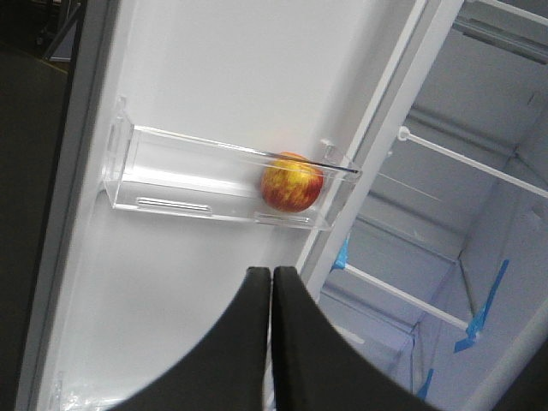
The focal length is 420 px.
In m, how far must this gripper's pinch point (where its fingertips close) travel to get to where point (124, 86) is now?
0.354

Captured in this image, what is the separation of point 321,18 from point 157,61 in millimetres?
198

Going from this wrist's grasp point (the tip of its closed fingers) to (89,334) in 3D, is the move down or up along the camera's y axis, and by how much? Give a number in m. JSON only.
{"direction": "down", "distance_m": 0.154}

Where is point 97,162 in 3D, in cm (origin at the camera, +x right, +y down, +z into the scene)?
(-17.3, -3.0, 42.2)

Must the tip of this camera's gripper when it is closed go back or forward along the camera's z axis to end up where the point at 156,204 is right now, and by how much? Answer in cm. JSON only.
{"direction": "forward", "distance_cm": 31.6}

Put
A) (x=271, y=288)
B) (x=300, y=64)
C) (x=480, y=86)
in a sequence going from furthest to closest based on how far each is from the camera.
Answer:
(x=480, y=86)
(x=300, y=64)
(x=271, y=288)

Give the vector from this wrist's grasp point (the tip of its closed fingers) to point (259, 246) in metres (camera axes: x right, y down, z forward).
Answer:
(-0.016, 0.046, 0.475)

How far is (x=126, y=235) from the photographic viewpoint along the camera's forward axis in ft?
1.681

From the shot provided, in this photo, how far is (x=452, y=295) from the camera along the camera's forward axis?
103.3 centimetres

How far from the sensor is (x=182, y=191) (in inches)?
18.69

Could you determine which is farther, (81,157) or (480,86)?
(480,86)

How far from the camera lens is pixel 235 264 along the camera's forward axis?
60.3 cm

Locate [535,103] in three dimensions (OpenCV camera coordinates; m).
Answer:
(0.660, -0.223, 1.062)

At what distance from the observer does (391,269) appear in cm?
125.3

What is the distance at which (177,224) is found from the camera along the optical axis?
532 millimetres

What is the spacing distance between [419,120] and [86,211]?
0.961 m

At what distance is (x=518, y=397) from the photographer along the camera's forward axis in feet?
2.075

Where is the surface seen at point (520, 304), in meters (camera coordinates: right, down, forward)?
(0.413, 0.186, 0.707)

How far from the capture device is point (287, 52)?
49.5 centimetres

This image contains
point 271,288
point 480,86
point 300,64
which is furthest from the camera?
point 480,86

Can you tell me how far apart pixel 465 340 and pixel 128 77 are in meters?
0.780

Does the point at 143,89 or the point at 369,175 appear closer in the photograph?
the point at 143,89

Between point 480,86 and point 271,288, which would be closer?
point 271,288

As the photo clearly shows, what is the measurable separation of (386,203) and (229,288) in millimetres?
734

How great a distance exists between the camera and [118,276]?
53.4 centimetres

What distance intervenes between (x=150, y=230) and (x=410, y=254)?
0.904m

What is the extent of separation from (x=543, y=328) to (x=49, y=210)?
699 millimetres
